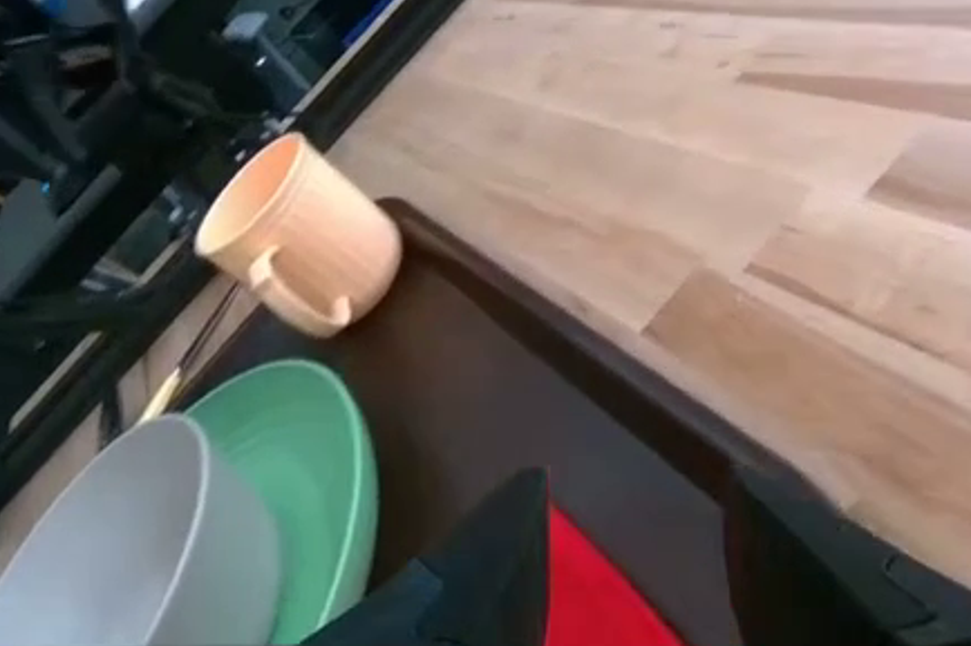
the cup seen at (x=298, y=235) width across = 11.6 cm
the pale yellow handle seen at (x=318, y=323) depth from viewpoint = 39.0 cm
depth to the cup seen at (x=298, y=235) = 38.7 cm
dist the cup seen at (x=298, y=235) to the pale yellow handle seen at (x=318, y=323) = 4.8 cm
